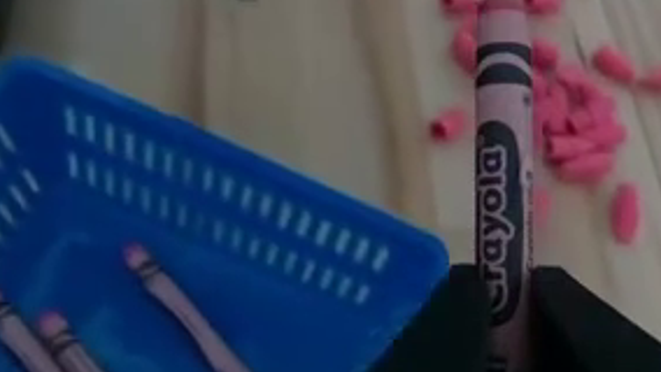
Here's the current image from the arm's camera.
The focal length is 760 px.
Query: Distance of point <366, 345> from the lens?
Result: 0.277m
Query: distance camera point <427, 122>
Result: 0.335m
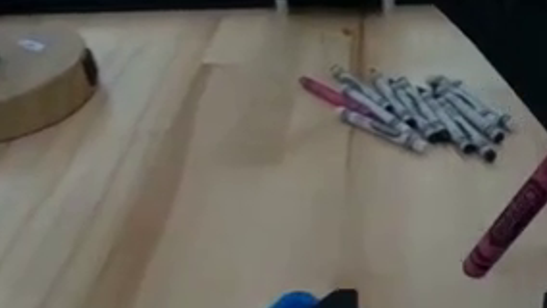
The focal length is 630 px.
Query: Distance of point <97, 256> from the lens?
Result: 0.399m
Query: distance camera the maroon crayon at <544, 183>
Result: 0.159m
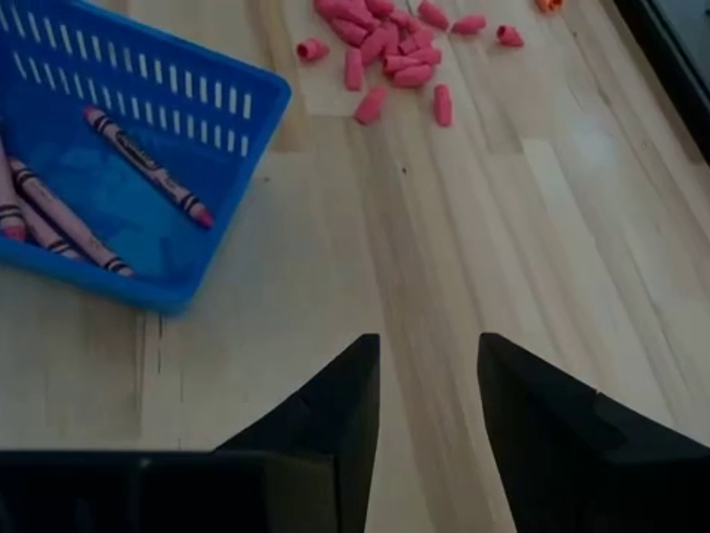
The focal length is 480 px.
Query: Distance of the bare wooden table at <530, 222> from the lens?
Result: 0.281m
Query: distance camera point <695, 43>
Result: 1.944m
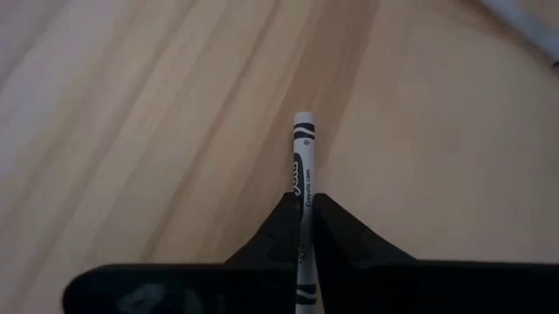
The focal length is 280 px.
Query: Distance of the grey-silver crayon at <303, 160> from the lens?
Result: 0.110m
Query: distance camera point <469, 221>
Result: 0.119m
